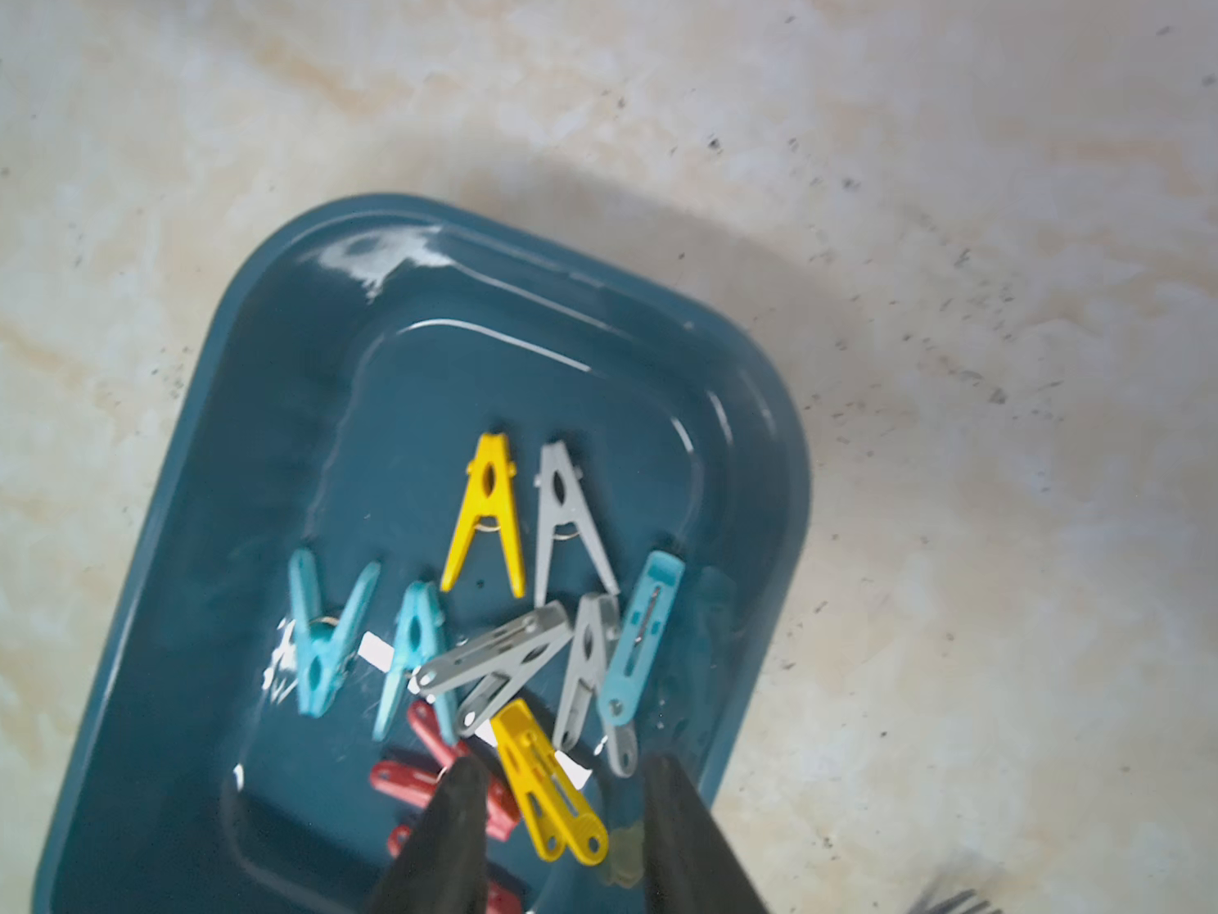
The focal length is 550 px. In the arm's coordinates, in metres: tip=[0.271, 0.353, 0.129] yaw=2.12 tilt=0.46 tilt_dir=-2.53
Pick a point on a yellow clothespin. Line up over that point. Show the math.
Yellow clothespin: at (560, 820)
Where the gripper would land: (582, 586)
Error right in the picture: about -0.008 m
Error up in the picture: about -0.072 m
Picture right, in the arm's axes = (cos(yaw), sin(yaw)) = (cos(2.12), sin(2.12)) = (-0.522, 0.853)
Picture up, in the arm's axes = (-sin(yaw), cos(yaw)) = (-0.853, -0.522)
Move = error right * picture right + error up * picture up = -0.008 * (-0.522, 0.853) + (-0.072) * (-0.853, -0.522) = (0.066, 0.031) m
Target = tip + move = (0.271, 0.353) + (0.066, 0.031) = (0.337, 0.384) m
Distance to move = sqrt(0.066^2 + 0.031^2) = 0.073 m
Lined up already (within 0.02 m)? 0.073 >= 0.02, so no
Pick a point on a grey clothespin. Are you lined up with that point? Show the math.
Grey clothespin: at (566, 509)
Where the gripper would land: (582, 586)
Error right in the picture: about -0.006 m
Error up in the picture: about 0.028 m
Picture right, in the arm's axes = (cos(yaw), sin(yaw)) = (cos(2.12), sin(2.12)) = (-0.522, 0.853)
Picture up, in the arm's axes = (-sin(yaw), cos(yaw)) = (-0.853, -0.522)
Move = error right * picture right + error up * picture up = -0.006 * (-0.522, 0.853) + 0.028 * (-0.853, -0.522) = (-0.021, -0.020) m
Target = tip + move = (0.271, 0.353) + (-0.021, -0.020) = (0.250, 0.333) m
Distance to move = sqrt((-0.021)^2 + (-0.020)^2) = 0.029 m
Lined up (within 0.02 m)? 0.029 >= 0.02, so no
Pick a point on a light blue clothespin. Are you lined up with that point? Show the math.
Light blue clothespin: at (326, 642)
Where the gripper would land: (582, 586)
Error right in the picture: about -0.094 m
Error up in the picture: about -0.018 m
Picture right, in the arm's axes = (cos(yaw), sin(yaw)) = (cos(2.12), sin(2.12)) = (-0.522, 0.853)
Picture up, in the arm's axes = (-sin(yaw), cos(yaw)) = (-0.853, -0.522)
Move = error right * picture right + error up * picture up = -0.094 * (-0.522, 0.853) + (-0.018) * (-0.853, -0.522) = (0.064, -0.071) m
Target = tip + move = (0.271, 0.353) + (0.064, -0.071) = (0.335, 0.282) m
Distance to move = sqrt(0.064^2 + (-0.071)^2) = 0.096 m
Lined up (within 0.02 m)? 0.096 >= 0.02, so no
